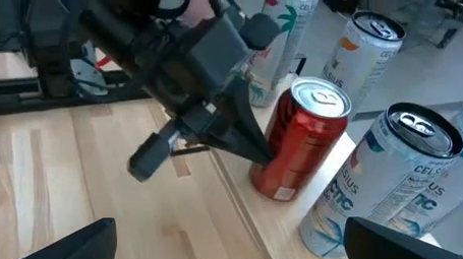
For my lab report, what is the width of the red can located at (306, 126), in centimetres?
6.1 cm or so.
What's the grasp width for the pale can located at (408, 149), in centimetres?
It measures about 5.4 cm.
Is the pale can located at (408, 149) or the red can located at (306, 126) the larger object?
I'd go with the pale can.
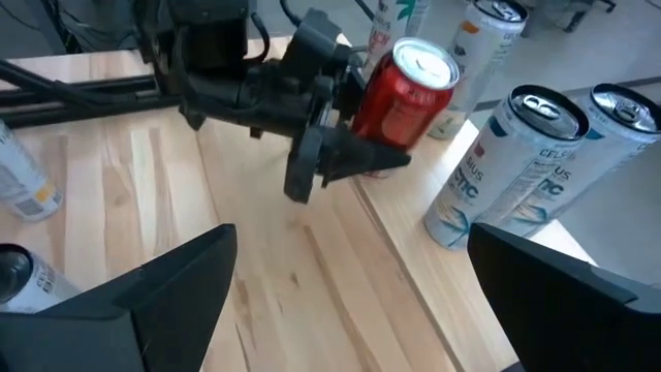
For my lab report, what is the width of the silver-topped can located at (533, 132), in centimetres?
5.4 cm or so.
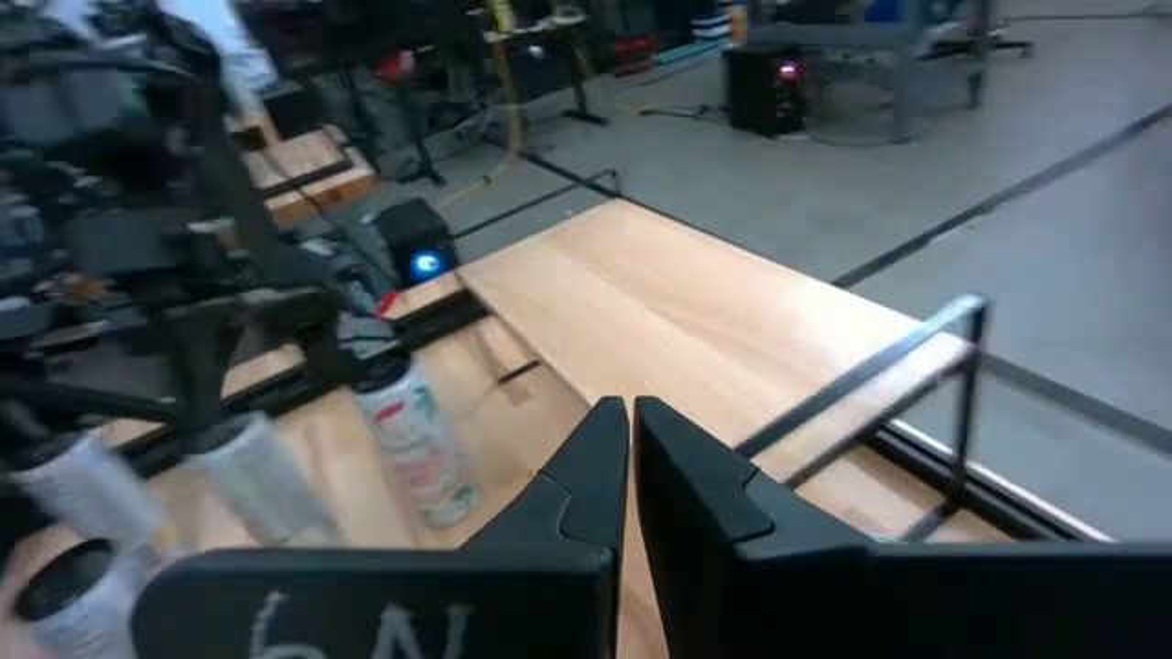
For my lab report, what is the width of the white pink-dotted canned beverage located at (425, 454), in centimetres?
4.8 cm or so.
